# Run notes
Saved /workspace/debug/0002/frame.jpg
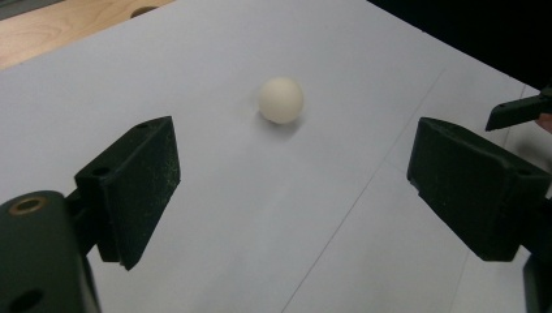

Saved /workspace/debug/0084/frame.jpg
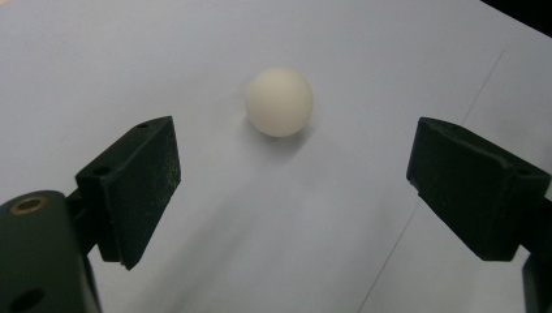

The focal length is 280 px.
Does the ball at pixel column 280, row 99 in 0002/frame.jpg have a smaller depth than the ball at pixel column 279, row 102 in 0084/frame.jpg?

no

